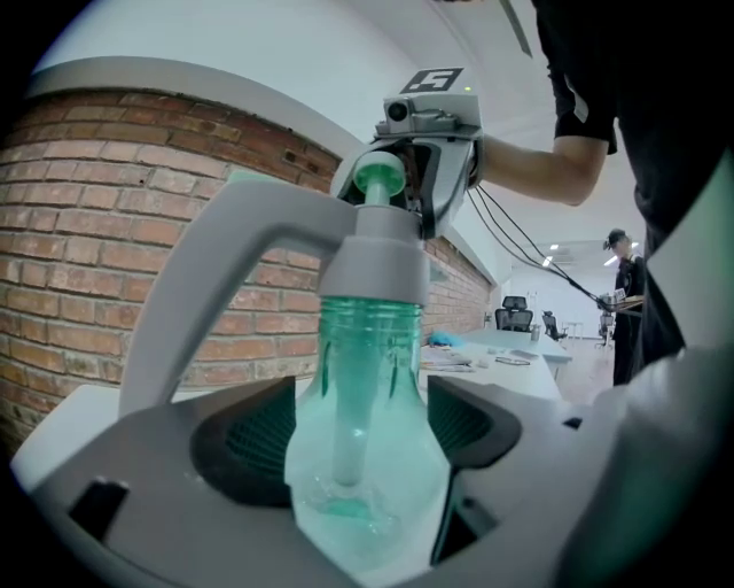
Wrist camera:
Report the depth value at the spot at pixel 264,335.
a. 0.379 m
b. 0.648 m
a
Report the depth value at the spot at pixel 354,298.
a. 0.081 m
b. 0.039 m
a
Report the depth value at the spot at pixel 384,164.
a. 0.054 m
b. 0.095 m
b
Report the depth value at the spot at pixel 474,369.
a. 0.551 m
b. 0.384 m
a
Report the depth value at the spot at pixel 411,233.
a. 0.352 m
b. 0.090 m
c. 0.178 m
b
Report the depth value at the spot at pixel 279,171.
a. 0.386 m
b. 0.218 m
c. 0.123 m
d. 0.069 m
a
